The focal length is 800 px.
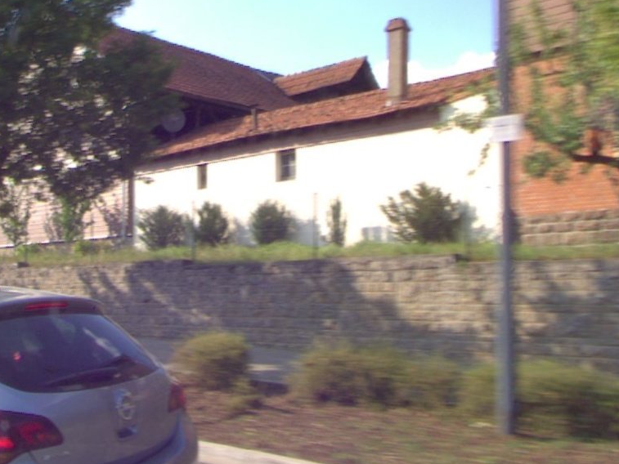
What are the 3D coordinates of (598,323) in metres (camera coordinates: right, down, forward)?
(4.03, 1.27, 12.35)

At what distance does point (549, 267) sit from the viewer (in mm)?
12842

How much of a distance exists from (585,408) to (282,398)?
9.85 ft

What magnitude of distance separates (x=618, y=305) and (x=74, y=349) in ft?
34.2

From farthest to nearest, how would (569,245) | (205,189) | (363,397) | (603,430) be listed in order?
(205,189) → (569,245) → (363,397) → (603,430)

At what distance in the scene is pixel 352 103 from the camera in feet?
72.8

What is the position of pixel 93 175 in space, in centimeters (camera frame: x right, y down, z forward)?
(-362, -92, 1310)

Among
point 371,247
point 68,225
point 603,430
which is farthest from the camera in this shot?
point 68,225

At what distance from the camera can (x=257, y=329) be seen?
16000 millimetres

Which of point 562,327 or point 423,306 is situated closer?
point 562,327

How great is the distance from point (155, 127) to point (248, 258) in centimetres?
576

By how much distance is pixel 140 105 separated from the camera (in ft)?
36.4

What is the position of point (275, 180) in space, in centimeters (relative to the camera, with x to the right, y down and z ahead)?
(-93, -126, 2073)

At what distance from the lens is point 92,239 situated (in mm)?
24983

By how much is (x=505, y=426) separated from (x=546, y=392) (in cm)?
47

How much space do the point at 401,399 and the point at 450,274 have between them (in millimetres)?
5520

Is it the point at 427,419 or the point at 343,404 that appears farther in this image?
the point at 343,404

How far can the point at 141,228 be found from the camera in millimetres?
22412

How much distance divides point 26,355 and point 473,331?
11038 mm

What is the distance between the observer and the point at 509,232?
53.8 ft

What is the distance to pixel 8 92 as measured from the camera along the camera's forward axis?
9.21 m

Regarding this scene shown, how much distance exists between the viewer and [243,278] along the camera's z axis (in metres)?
16.4

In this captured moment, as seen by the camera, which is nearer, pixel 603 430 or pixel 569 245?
pixel 603 430
